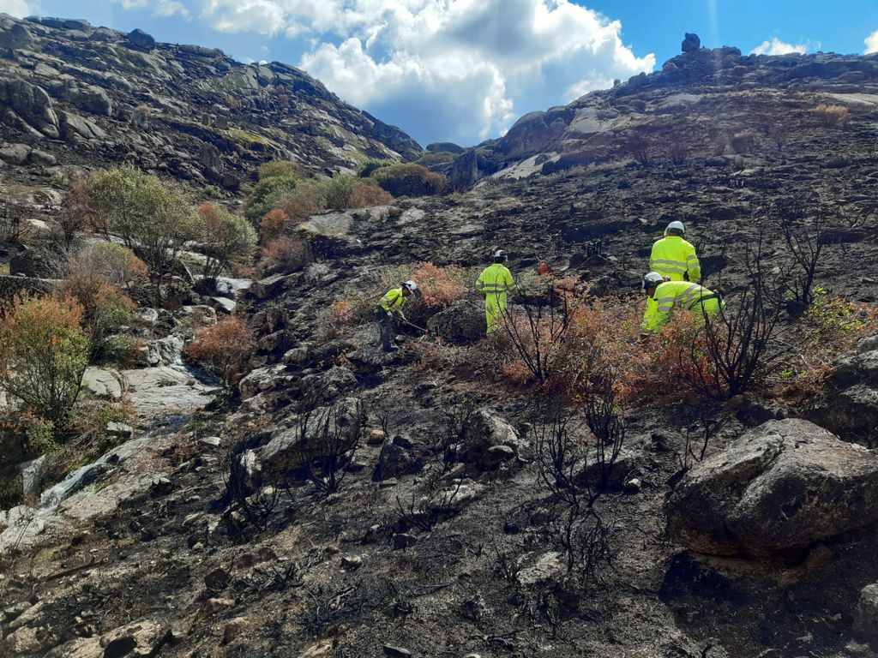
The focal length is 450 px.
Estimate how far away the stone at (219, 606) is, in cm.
360.0
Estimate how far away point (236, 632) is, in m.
3.236
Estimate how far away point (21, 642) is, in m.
3.594
